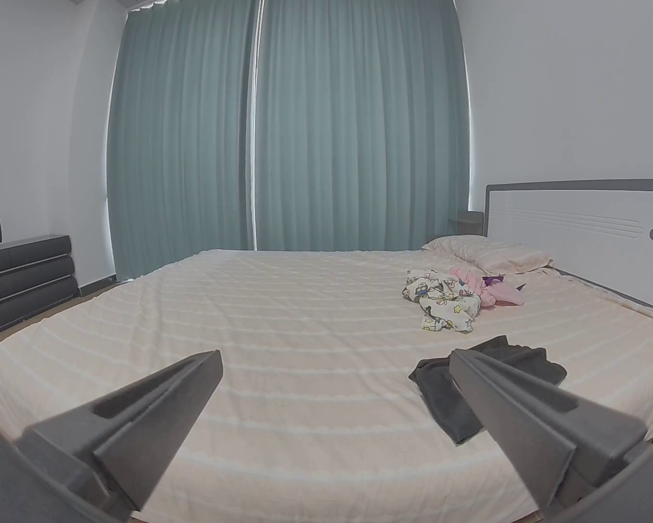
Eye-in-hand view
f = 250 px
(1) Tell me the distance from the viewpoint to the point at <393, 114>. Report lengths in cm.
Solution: about 171.1 centimeters
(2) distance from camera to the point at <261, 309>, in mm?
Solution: about 785 millimeters
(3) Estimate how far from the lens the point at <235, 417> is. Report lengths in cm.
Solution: about 37.1 centimeters
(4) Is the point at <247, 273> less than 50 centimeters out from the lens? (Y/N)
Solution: N
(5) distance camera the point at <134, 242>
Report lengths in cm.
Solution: about 201.8 centimeters
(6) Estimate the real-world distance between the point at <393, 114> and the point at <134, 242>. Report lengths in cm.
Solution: about 257.2 centimeters
